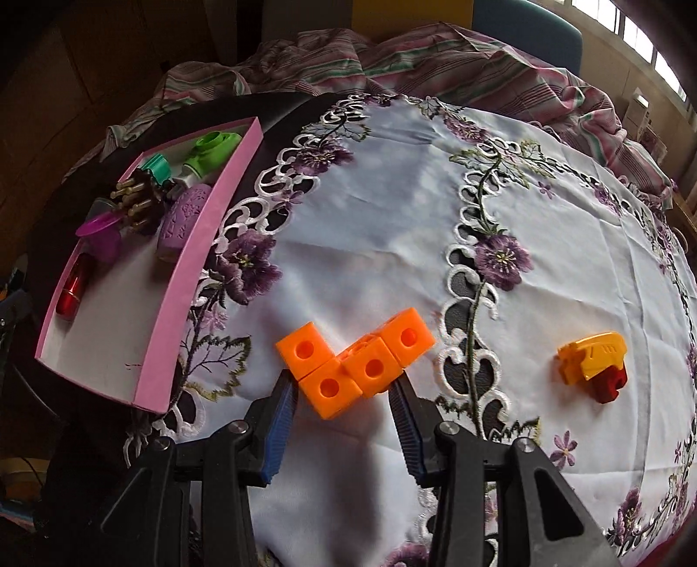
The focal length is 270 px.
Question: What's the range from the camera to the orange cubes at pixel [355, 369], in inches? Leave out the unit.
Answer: 4.2

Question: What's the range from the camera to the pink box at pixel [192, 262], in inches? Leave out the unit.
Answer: 6.3

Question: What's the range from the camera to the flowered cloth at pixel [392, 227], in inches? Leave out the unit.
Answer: 7.5

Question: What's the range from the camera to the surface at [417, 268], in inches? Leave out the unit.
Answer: 6.9

